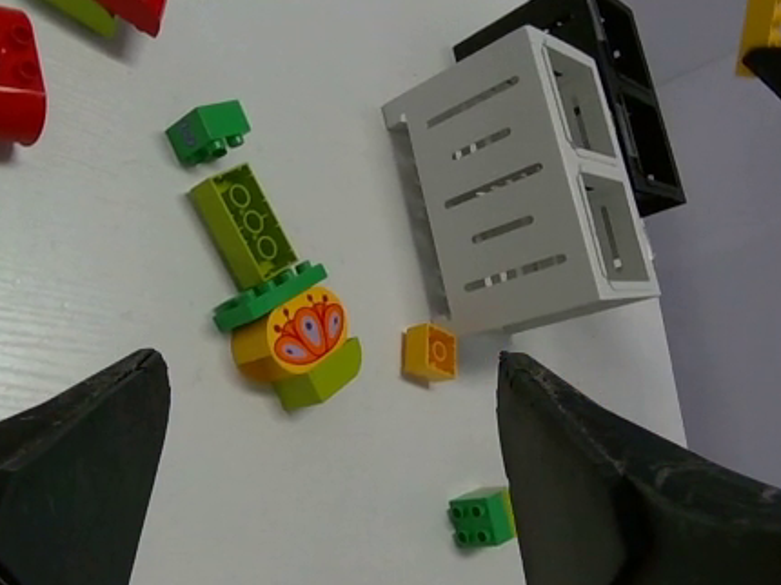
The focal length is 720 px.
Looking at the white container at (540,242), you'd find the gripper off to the left in this shot.
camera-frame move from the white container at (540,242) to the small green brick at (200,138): 203 millimeters left, 50 millimeters up and 83 millimeters back
